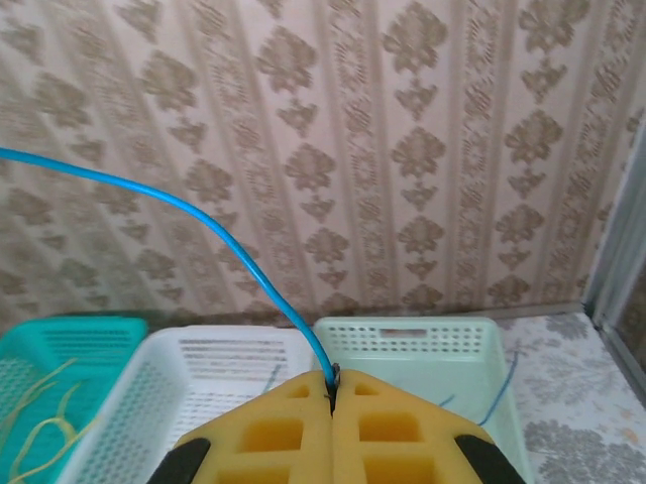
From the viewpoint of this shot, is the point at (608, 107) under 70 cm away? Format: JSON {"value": true}
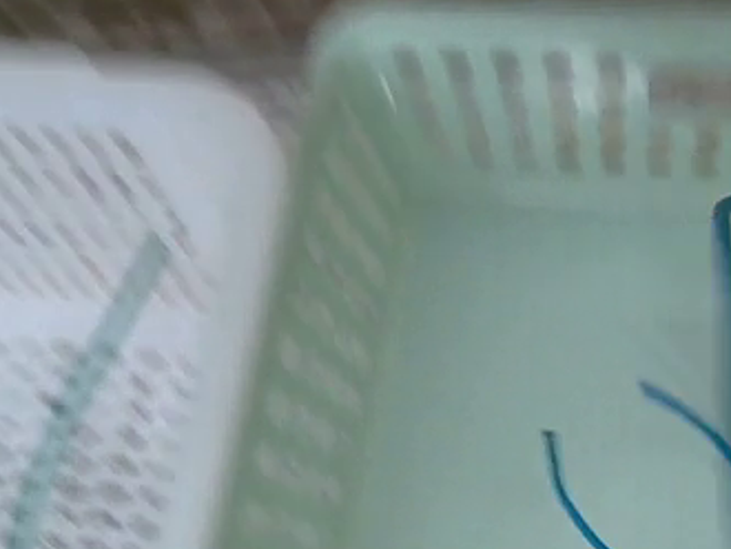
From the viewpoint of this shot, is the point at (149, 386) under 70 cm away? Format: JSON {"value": true}
